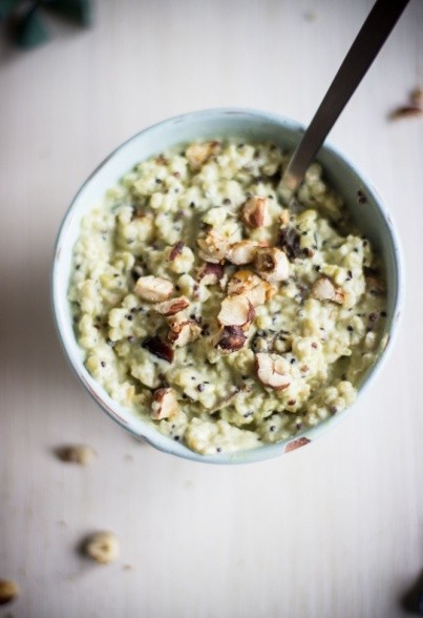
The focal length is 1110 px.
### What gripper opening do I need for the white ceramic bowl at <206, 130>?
11.9 centimetres

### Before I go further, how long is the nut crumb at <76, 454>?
1.6 centimetres

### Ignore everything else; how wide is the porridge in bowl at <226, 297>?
10.8 centimetres

